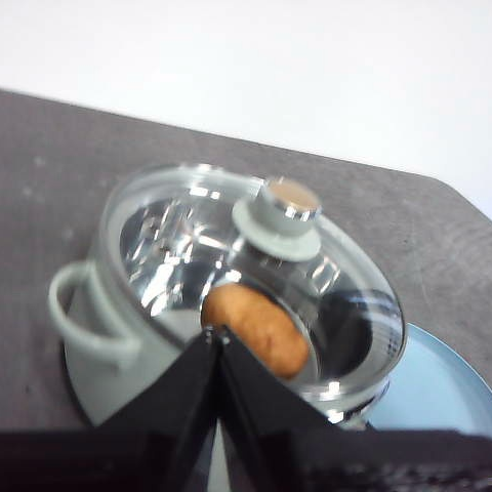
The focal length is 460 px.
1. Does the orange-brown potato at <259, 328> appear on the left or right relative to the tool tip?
Right, no doubt.
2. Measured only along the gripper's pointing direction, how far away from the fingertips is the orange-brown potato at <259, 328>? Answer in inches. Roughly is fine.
Around 7 in to go.
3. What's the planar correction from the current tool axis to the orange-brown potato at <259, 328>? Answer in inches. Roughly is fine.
Move the gripper 1 in to the right and 4 in down.
